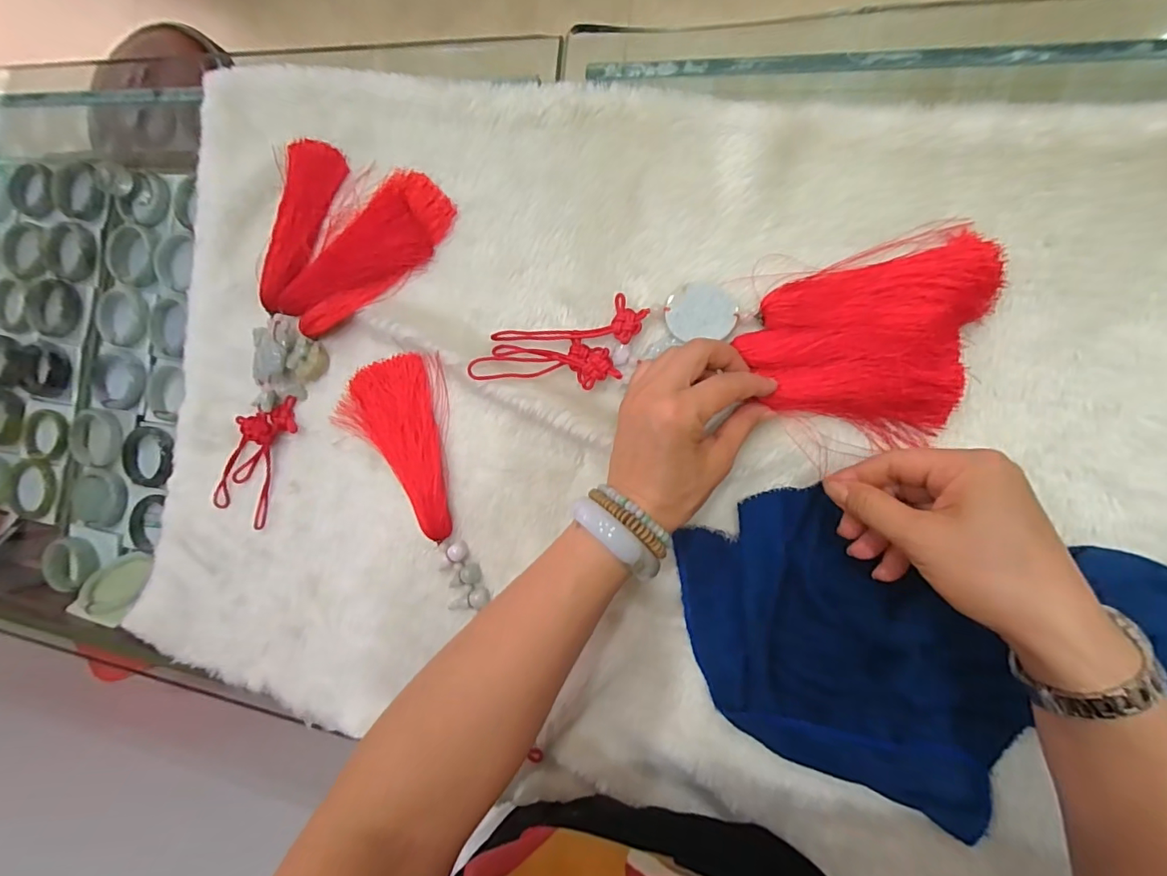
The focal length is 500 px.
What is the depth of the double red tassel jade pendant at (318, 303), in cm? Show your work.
Edge pixels: (338, 148), (256, 530)
Physical size: about 33.0 cm
Size in the image = sqrt((338 - 256)^2 + (530 - 148)^2) = 391 px
Distance = focal length * physical size / size in the image = 500 * 33.0 / 391 = 42.2 cm
